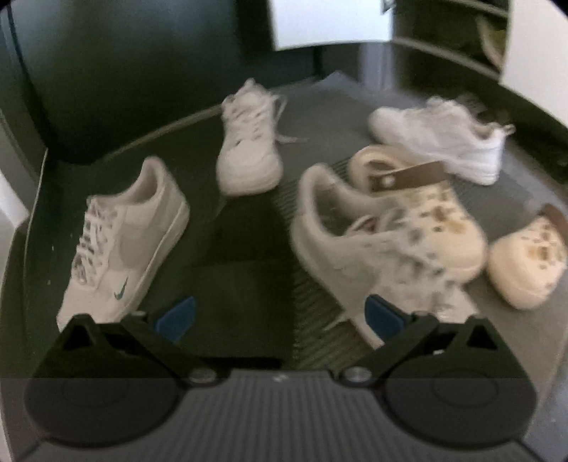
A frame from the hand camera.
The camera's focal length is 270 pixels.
Q: How far does the camera sit from the spot at pixel (431,239)?
A: 26.3 centimeters
Q: What's the range from the camera to the spot at pixel (345,282)?
A: 24.5 centimeters
Q: what is distance of the spot at pixel (362,66) to the camera
A: 65.5 centimeters
Q: Depth check: which is nearer the camera, the spot at pixel (223,196) or the spot at pixel (376,140)?
A: the spot at pixel (223,196)
Q: Estimate the true distance between the spot at pixel (376,140) and the spot at pixel (223,196).
A: 33.1 centimeters
Q: What's the range from the camera to the spot at pixel (306,61)?
A: 73.3 centimeters
